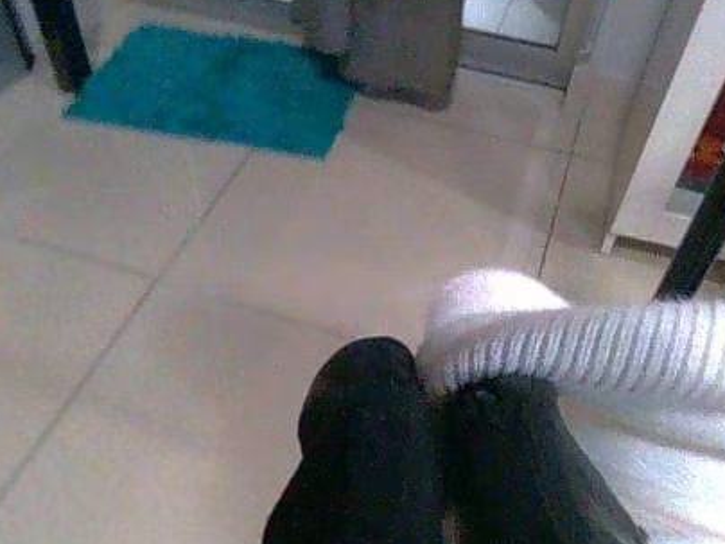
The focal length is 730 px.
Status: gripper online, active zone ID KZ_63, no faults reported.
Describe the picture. Black gripper fingers and a pale ribbed fabric are seen close up above a light tiled floor, with a teal mat, a hanging grey-brown cloth and white furniture beyond.
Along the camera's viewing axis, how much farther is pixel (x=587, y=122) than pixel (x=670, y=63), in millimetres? Approx. 342 millimeters.
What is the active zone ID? KZ_63
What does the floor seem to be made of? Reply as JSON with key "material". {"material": "tile"}
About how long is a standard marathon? A standard marathon is about 42.2 kilometres long.
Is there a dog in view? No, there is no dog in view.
